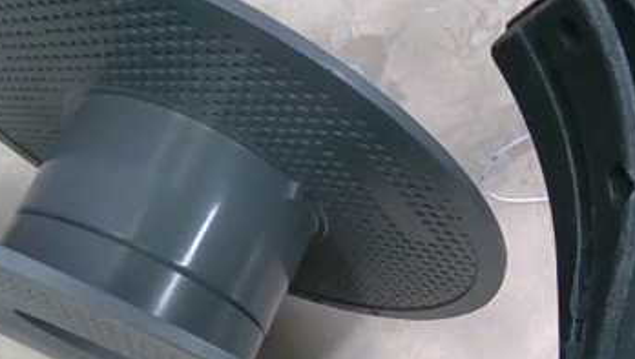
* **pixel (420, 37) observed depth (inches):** 15.6
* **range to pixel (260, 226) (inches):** 7.4
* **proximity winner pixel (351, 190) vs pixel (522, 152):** pixel (351, 190)
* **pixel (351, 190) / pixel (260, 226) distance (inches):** 0.9
